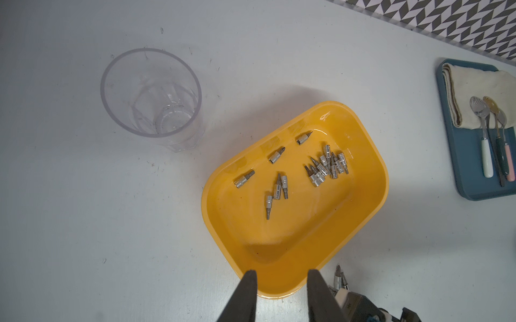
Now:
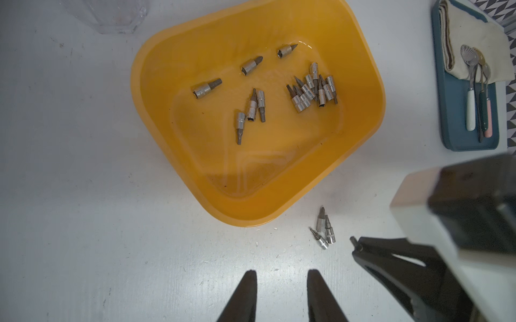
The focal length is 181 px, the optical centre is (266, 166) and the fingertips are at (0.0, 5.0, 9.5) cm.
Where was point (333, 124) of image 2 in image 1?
[345, 191]
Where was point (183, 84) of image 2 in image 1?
[228, 180]
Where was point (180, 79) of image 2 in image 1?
[226, 177]
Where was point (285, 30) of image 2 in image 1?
[302, 127]
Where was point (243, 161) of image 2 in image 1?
[271, 232]
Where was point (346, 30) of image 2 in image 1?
[349, 122]
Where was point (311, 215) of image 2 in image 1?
[330, 274]
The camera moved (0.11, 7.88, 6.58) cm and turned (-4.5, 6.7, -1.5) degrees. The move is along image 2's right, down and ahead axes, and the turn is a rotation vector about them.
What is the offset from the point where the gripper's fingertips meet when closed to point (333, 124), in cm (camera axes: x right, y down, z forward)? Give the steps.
In image 1: (345, 191)
Lens distortion: small, but non-square pixels can throw off triangulation
Depth: about 27.3 cm
Right of the camera: about 10.1 cm
Down from the camera: about -6.0 cm
From the fingertips = (right, down, depth) - fingertips = (10.1, -6.0, 27.3) - (0.0, 5.0, 9.5) = (10.1, -11.0, 17.8) cm
Between the fingers? no
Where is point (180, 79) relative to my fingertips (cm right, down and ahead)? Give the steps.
In image 1: (226, 177)
Lens distortion: small
Without the rotation = (226, 177) rotated by (4.5, -6.7, 1.5) degrees = (203, 162)
Parallax in y = 162 - 79 = 83 px
Pixels from centre = 162 - 166 = -4 px
Depth = (focal length * move down - pixels from centre * move ahead) / parallax = (181 * 7.88 - (-4) * 6.58) / 83 = (1426.28 - (-26.32)) / 83 = 1452.6 / 83 = 17.5 cm
Right of the camera: about -8.4 cm
Down from the camera: about -8.0 cm
From the fingertips = (right, down, depth) - fingertips = (-8.4, -8.0, 17.5) - (0.0, 5.0, 9.5) = (-8.4, -13.0, 8.0) cm
Between the fingers? no
